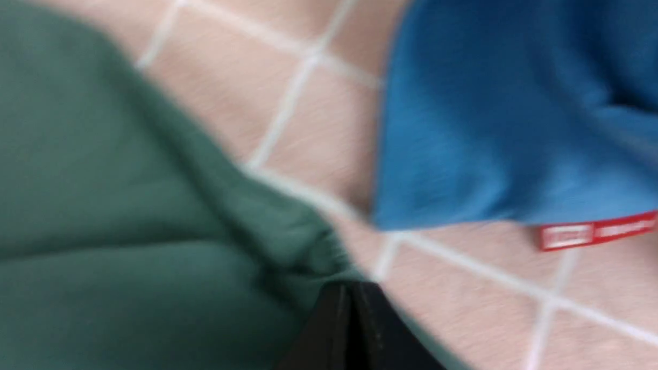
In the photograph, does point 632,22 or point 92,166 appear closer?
point 632,22

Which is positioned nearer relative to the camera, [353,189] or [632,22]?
[632,22]

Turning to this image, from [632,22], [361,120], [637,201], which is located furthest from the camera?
[361,120]

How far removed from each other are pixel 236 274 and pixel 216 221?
16 mm

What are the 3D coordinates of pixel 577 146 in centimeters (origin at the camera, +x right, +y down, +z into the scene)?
(6.1, -0.9, 12.0)

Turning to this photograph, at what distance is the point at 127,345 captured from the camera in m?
0.121

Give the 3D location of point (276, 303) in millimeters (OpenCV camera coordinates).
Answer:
(-13, 30, 125)

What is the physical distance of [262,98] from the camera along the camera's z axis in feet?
0.468

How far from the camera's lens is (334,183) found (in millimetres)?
135

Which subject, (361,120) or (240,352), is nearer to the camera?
(240,352)

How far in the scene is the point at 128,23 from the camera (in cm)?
14.9

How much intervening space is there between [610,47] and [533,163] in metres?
0.032

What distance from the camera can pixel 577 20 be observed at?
0.340ft

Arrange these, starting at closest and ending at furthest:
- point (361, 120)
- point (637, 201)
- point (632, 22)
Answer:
point (632, 22), point (637, 201), point (361, 120)

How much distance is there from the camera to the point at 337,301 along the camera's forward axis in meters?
0.102

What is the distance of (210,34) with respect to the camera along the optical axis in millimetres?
149

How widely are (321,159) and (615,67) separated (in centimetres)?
7.3

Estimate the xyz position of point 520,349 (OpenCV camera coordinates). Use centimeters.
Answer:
(4.8, 4.1, 12.2)

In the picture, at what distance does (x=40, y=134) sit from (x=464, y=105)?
0.384 feet

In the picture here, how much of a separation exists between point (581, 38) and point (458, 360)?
0.080 metres

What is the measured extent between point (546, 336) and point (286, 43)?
0.110 meters

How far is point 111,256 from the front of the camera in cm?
12.6

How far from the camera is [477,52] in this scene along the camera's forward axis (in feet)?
0.409
